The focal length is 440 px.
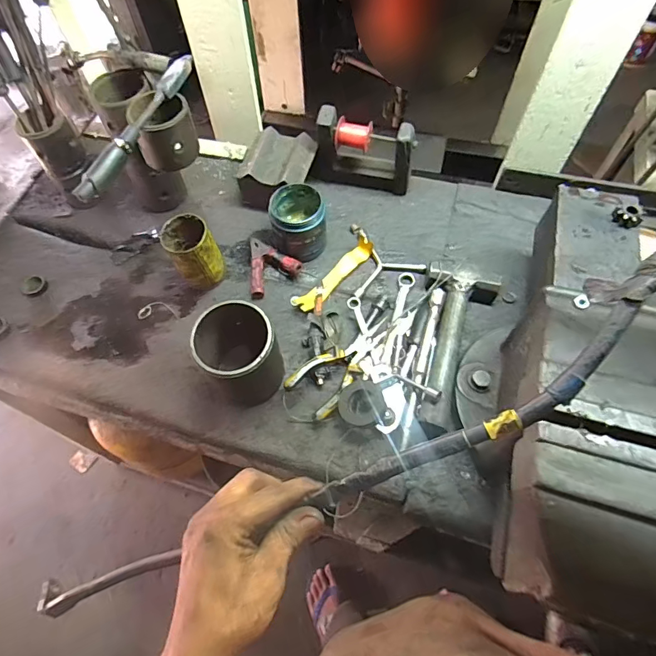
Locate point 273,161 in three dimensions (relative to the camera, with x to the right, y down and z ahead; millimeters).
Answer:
(-104, -309, 800)

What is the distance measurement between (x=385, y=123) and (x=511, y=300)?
1099 millimetres

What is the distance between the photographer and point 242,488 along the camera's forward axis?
34.2cm

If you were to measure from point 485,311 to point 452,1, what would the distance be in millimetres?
1120

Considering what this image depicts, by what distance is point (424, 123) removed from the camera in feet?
5.548

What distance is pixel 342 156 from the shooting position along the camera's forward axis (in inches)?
32.43

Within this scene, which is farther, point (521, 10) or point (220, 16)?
point (521, 10)

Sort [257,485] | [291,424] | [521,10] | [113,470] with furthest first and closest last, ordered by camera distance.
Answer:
[113,470] → [521,10] → [291,424] → [257,485]

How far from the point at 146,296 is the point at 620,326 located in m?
0.686

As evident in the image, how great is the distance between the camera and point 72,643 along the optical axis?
3.887 feet

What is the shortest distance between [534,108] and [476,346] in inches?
18.87

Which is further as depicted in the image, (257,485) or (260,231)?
(260,231)

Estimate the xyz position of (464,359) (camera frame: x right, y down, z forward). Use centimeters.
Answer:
(19.6, 4.5, 65.4)

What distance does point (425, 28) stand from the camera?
4.645 ft

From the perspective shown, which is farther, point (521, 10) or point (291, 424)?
point (521, 10)

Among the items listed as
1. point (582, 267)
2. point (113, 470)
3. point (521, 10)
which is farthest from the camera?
point (113, 470)

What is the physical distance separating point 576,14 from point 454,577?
4.276ft

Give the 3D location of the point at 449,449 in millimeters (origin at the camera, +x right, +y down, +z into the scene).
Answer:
(82, 84, 311)

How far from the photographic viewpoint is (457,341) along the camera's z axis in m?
0.664

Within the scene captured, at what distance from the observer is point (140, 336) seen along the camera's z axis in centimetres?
72.9

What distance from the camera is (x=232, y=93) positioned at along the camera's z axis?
0.956 metres

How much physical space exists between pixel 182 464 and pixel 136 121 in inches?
36.51

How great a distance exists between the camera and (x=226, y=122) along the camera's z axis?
3.343 feet
